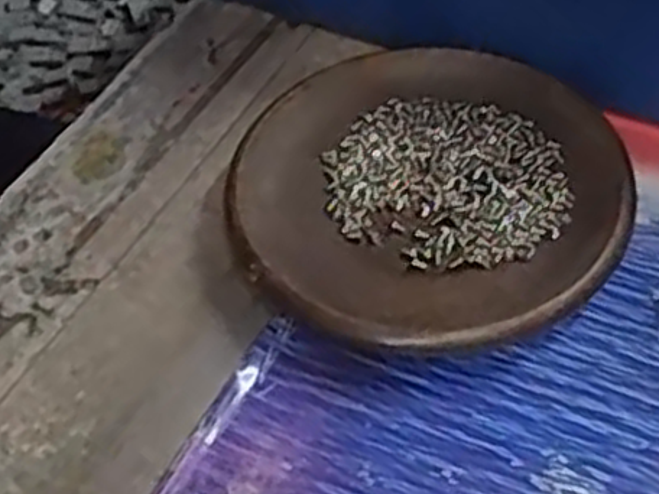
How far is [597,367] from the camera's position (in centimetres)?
27.1

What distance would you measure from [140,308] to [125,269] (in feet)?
0.048

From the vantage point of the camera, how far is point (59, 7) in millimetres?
674

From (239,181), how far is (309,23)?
9.6 centimetres

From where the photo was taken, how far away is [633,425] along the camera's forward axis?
0.849 ft

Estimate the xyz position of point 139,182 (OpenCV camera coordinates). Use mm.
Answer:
(-60, -21, 335)

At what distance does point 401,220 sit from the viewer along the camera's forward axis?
0.302 m

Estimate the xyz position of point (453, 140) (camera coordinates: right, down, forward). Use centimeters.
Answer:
(3.9, -3.3, 31.9)

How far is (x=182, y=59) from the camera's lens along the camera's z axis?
0.370 metres

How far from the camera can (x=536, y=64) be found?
319 millimetres

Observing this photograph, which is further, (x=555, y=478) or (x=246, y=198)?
(x=246, y=198)

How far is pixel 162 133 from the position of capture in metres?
0.348

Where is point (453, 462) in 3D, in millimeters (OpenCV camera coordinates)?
(31, 54, 257)

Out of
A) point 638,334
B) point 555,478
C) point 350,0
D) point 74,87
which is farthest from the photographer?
point 74,87

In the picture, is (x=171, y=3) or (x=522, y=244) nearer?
(x=522, y=244)

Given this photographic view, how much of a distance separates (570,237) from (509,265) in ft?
0.066

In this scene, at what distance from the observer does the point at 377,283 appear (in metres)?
0.285

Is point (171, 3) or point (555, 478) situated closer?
point (555, 478)

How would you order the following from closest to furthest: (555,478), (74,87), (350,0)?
(555,478) → (350,0) → (74,87)

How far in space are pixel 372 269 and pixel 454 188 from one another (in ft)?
0.128

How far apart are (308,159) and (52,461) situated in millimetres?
112

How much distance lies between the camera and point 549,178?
0.987 feet

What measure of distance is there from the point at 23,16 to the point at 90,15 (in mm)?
43
